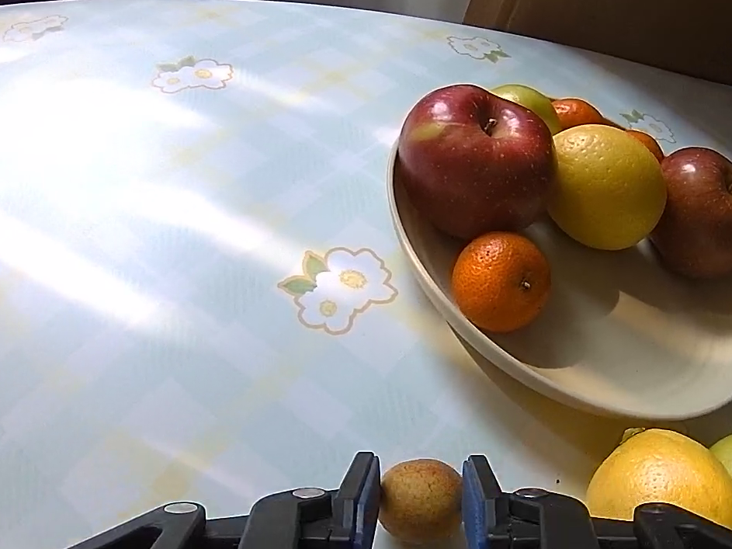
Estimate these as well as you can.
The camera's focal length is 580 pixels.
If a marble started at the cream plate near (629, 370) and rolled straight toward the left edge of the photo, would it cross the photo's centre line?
yes
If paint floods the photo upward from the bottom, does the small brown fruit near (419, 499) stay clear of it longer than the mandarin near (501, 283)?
no
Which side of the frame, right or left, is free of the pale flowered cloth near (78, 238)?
right
